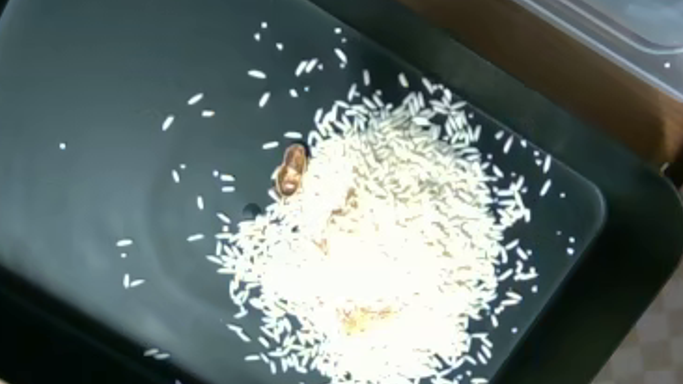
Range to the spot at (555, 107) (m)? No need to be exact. Around 0.21 m.
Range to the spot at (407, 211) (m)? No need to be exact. Around 0.24 m.
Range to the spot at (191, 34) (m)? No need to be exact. Around 0.23 m.
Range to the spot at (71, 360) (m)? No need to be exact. Around 0.24 m.
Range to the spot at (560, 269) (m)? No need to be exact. Around 0.25 m.
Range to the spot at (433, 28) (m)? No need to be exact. Around 0.21 m.
